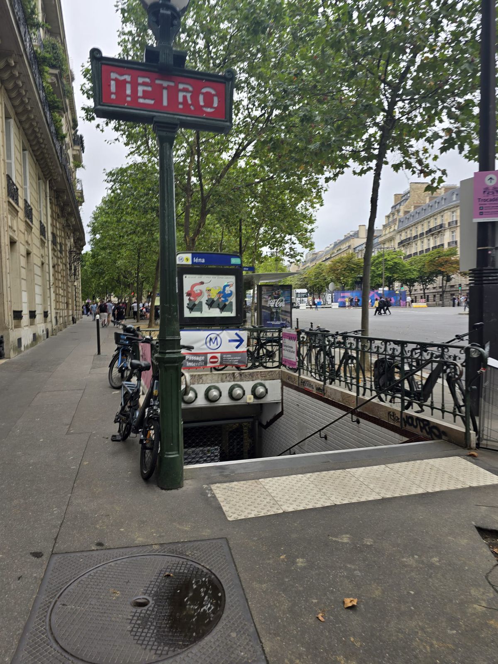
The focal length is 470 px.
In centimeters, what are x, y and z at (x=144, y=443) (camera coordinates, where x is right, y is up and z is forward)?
(-103, -111, 463)

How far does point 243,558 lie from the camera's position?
3.11 meters

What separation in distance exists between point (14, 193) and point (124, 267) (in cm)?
2664

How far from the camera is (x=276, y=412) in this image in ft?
37.2

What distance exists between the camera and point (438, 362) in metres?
5.89

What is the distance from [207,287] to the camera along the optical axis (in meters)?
8.95

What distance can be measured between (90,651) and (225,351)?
644 cm

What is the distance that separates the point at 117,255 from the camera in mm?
41500

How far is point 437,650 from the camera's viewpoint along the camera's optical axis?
2309mm

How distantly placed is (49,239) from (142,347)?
1844 centimetres

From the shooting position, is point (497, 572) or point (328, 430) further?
point (328, 430)

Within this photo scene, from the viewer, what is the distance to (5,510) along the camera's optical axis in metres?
3.88

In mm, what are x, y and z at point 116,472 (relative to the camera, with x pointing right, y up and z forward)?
(-1358, -1439, 4793)

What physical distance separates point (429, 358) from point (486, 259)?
56.6 inches

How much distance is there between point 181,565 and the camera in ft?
9.94

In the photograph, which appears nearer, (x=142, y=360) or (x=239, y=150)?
(x=142, y=360)

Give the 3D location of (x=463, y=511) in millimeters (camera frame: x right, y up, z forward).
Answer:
(1733, -1455, 3783)

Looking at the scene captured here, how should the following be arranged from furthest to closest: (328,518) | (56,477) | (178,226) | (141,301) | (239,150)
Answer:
(141,301) → (178,226) → (239,150) → (56,477) → (328,518)

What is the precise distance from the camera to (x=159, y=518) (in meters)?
3.70

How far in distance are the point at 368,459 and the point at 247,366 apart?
5290 mm

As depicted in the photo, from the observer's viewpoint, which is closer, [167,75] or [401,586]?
[401,586]

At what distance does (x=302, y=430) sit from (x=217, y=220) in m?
12.9

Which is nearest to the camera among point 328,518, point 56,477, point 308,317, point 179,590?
point 179,590
